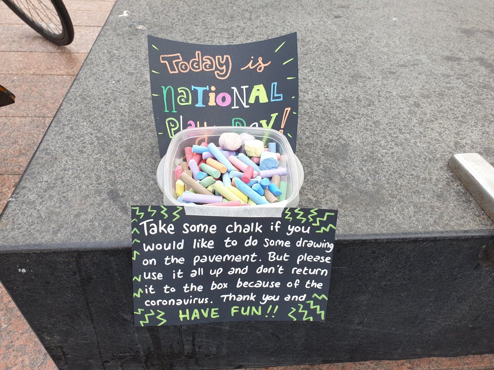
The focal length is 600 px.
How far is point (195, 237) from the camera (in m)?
0.879
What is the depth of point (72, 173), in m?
1.008
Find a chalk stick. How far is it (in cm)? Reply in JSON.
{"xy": [201, 198], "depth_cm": 87.0}
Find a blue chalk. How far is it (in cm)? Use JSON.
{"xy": [249, 192], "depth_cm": 87.9}
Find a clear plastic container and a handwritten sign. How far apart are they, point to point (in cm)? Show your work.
Clear plastic container: at (214, 137), depth ≈ 99.7 cm
Handwritten sign: at (230, 266), depth ≈ 92.1 cm
Gap in the image plane ≈ 20.7 cm
Depth gap = 99.7 − 92.1 = 7.6 cm
Total distance = √(gap in the image plane² + depth gap²) = √(20.7² + 7.6²) = 22.1 cm
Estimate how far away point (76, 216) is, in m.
0.931
